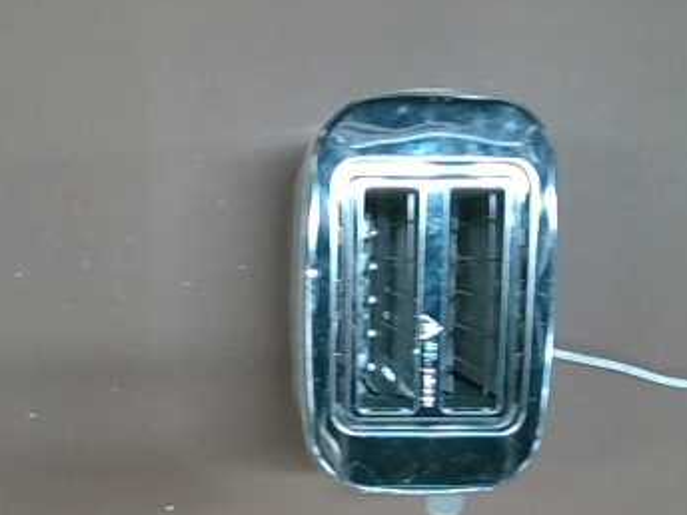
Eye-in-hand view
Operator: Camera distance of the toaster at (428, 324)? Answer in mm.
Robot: The toaster at (428, 324) appears at a camera distance of 486 millimetres.
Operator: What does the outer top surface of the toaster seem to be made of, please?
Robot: It seems to be made of shiny, polished metal.
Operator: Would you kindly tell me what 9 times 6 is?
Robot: 54
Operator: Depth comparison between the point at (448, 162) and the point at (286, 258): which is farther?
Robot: Between the point at (448, 162) and the point at (286, 258), the greater distance from the camera belongs to the point at (286, 258).
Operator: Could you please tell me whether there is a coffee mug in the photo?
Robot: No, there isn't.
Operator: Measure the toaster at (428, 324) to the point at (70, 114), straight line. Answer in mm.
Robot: The vector from the toaster at (428, 324) to the point at (70, 114) has a length of 350 millimetres.
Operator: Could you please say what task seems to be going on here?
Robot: No task is clearly under way, but the camera is looking down at a toaster, perhaps before using it.
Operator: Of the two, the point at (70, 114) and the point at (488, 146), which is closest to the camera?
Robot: Of the point at (70, 114) and the point at (488, 146), the lower depth value goes to the point at (488, 146).
